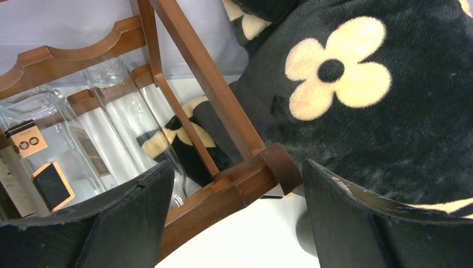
Q1. Current distance from fingertips to the brown label at pixel <23, 135>?
1: 150 millimetres
2: 269 millimetres
A1. 2

